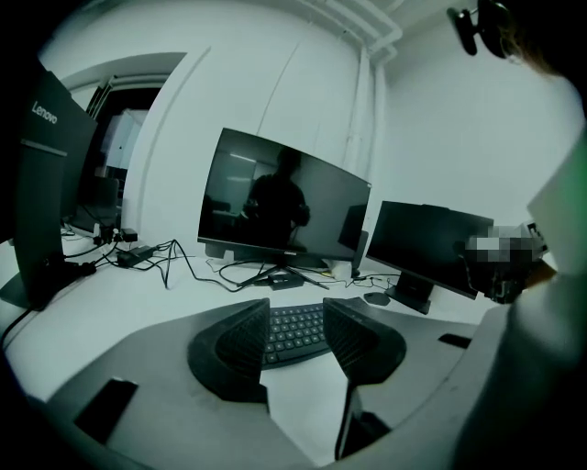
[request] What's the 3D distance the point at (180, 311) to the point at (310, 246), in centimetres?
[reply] Estimated: 43.0 cm.
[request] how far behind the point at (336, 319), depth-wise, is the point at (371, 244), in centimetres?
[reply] My estimate is 59.5 cm.
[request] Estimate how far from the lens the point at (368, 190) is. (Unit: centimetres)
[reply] Somewhere near 55.6 cm.
